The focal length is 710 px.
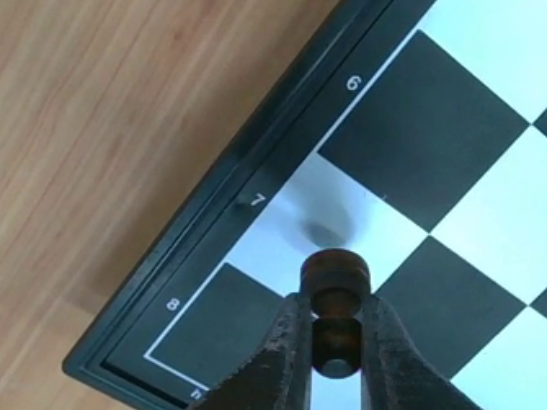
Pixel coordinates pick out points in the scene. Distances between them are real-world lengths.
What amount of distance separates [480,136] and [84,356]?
0.11m

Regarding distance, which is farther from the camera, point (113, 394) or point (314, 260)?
point (113, 394)

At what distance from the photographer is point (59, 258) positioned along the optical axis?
0.20 meters

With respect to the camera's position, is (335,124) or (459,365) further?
(459,365)

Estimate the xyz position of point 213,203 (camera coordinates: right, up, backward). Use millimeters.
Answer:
(-13, 0, -165)

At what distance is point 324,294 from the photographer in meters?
0.15

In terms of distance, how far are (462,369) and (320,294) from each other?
6.4cm

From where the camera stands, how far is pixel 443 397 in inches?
3.50

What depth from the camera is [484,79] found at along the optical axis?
0.15 meters

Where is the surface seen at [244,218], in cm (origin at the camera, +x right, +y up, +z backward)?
(-0.6, -0.3, -16.8)

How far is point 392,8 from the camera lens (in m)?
0.15

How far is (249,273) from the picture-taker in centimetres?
17.5

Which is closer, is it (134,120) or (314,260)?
(314,260)

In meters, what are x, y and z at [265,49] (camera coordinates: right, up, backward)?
(-0.002, 0.037, -0.171)

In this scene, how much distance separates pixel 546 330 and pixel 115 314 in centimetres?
11.2

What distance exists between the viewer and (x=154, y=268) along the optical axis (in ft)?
0.57

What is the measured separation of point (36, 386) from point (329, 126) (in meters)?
0.12

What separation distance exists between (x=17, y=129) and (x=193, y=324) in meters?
0.06

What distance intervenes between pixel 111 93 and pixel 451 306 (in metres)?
0.10

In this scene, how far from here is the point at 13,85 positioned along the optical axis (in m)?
0.17

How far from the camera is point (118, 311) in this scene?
0.18 m
